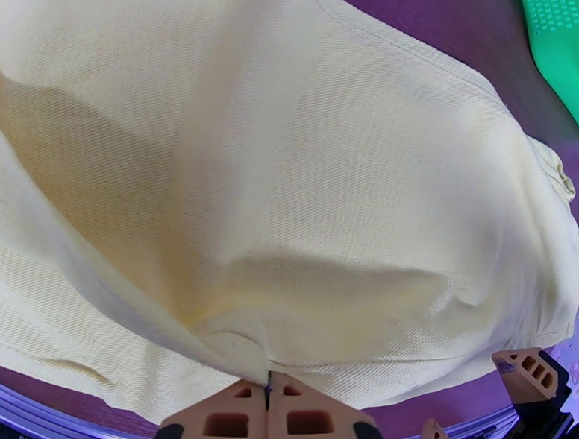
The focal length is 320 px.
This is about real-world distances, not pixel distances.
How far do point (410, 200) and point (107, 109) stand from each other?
0.498ft

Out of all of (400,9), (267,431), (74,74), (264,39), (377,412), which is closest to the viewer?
(267,431)

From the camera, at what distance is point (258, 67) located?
123 millimetres

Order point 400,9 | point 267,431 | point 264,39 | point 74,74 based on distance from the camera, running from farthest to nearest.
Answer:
point 400,9
point 264,39
point 74,74
point 267,431

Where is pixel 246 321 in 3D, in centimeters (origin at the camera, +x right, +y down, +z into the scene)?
(-1.9, 4.5, 13.2)

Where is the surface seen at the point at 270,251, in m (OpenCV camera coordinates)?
(-0.008, 0.014, 0.137)

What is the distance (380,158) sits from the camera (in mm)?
150

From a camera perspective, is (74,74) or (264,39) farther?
(264,39)

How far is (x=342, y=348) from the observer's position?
14.4 cm

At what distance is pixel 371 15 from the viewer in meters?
0.136

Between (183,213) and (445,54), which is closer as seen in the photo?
(183,213)

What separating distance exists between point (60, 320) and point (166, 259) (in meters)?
0.062

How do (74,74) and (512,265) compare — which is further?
(512,265)

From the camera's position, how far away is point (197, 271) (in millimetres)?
129

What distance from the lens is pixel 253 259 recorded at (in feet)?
0.445

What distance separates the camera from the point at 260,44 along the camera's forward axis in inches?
4.74

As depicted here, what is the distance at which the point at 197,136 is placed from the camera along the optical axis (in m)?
0.120

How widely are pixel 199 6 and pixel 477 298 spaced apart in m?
0.249

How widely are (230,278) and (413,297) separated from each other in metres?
0.104

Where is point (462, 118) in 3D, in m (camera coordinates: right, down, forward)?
(0.108, -0.063, 0.164)

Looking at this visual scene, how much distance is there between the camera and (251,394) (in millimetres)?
75

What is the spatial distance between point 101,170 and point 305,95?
9.3 centimetres

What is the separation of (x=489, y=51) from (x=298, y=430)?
0.861 ft
